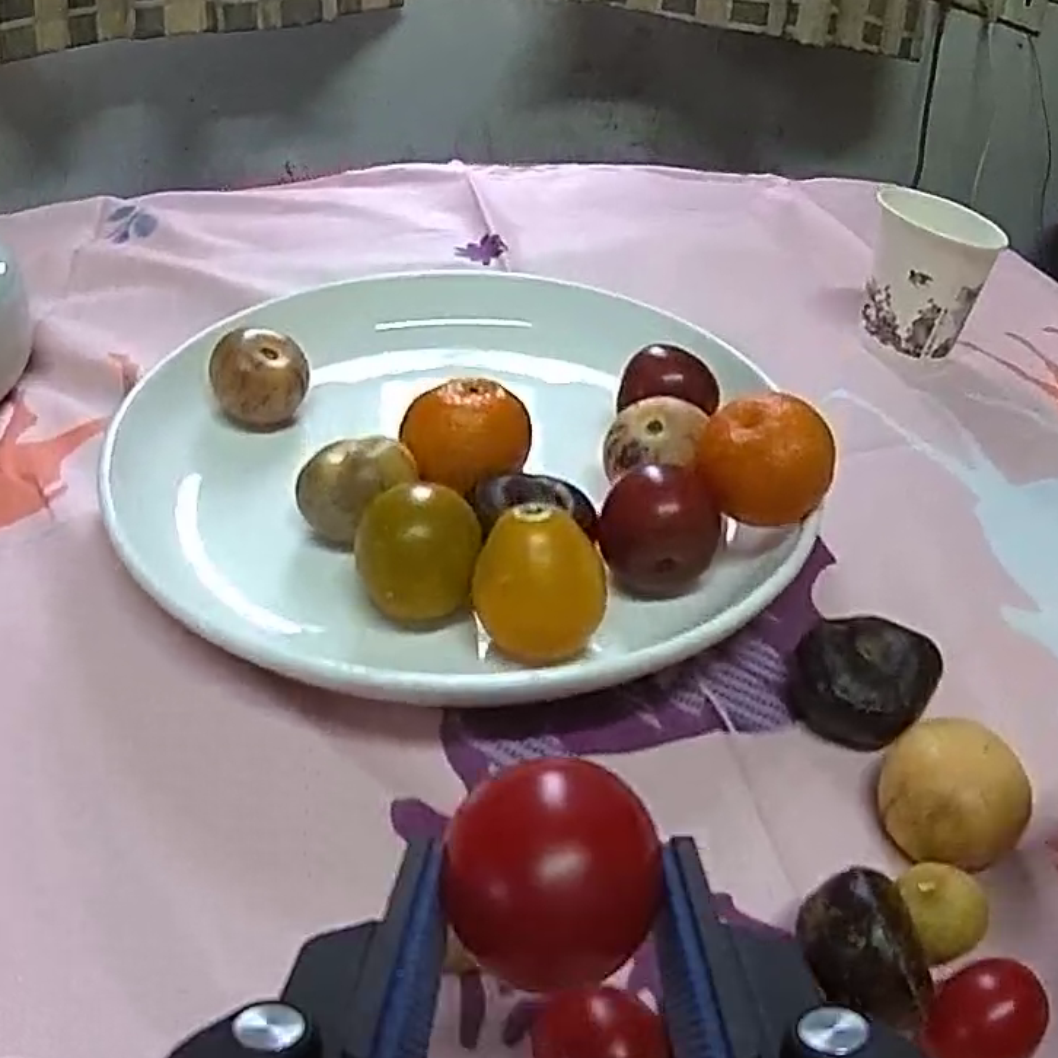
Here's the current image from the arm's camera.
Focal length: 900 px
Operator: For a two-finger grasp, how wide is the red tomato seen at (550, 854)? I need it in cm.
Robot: ~2.7cm
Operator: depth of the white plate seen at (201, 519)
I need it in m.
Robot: ~0.296m
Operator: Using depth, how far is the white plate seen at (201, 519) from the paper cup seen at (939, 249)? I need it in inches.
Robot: ~13.9in
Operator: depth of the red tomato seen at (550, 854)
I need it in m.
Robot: ~0.106m
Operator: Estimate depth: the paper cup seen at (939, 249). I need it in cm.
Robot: ~37.8cm
